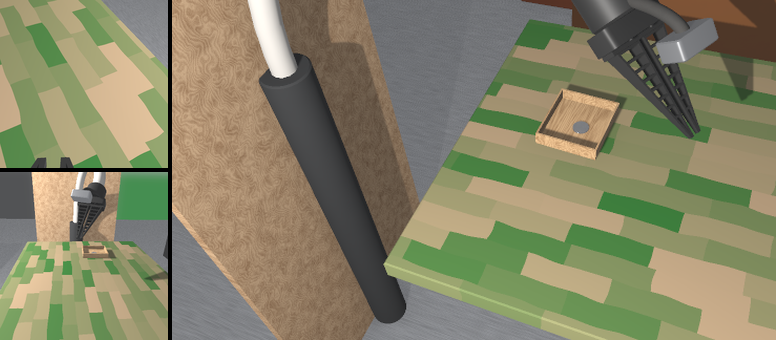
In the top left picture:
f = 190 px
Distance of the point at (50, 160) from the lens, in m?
0.209

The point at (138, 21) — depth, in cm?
170.0

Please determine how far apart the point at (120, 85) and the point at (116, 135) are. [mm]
75

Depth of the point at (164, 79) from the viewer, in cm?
28.8

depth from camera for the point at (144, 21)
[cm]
170.6

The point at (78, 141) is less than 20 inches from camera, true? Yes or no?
yes

